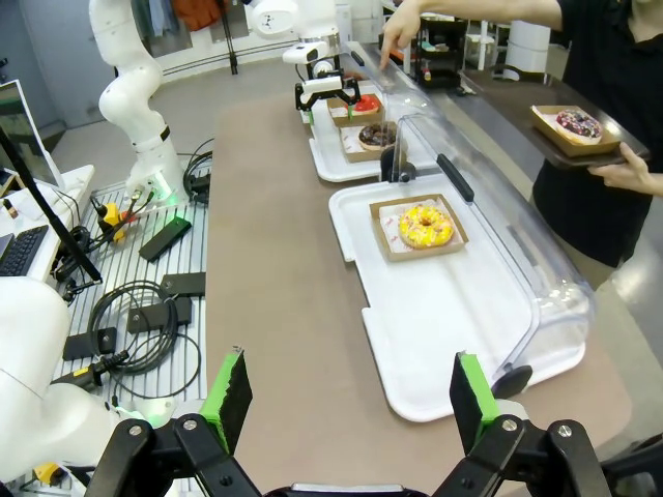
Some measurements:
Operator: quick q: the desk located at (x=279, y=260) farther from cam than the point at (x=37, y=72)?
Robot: Nope
